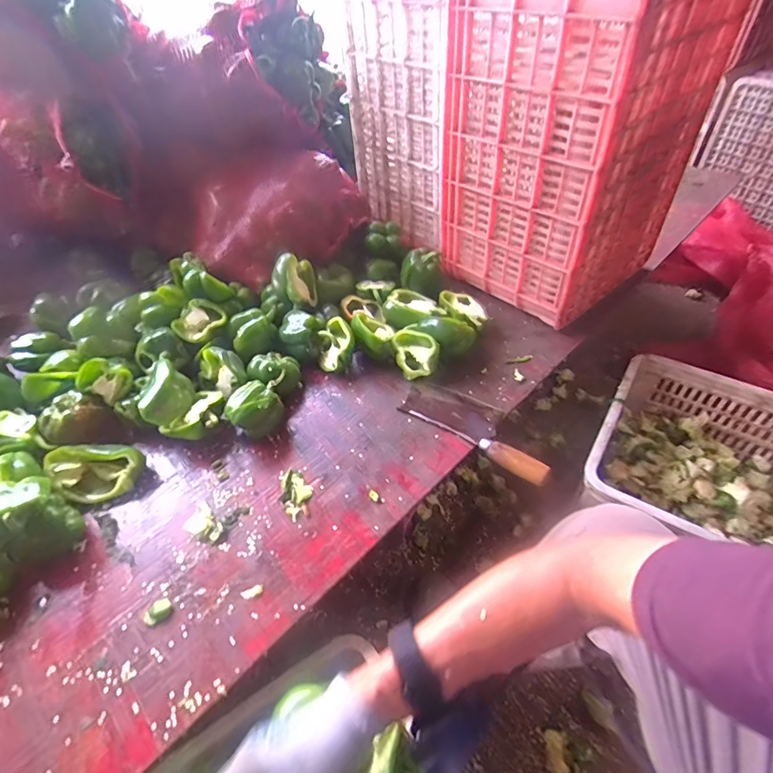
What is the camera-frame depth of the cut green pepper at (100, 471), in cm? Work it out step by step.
Opposite edges: (43, 469), (144, 469)
Actual span parallel to the image plane ≈ 14.2 cm
Span in pixels = 144 − 43 = 101 px
Focal length ≈ 460 px
Distance from the camera = focal length × actual span ÷ span in pixels = 460 × 14.2 ÷ 101 = 64.7 cm
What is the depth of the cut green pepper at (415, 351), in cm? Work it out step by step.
Opposite edges: (412, 328), (412, 380)
Actual span parallel to the image plane ≈ 8.8 cm
Span in pixels = 380 − 328 = 52 px
Distance from the camera = focal length × actual span ÷ span in pixels = 460 × 8.8 ÷ 52 = 77.8 cm
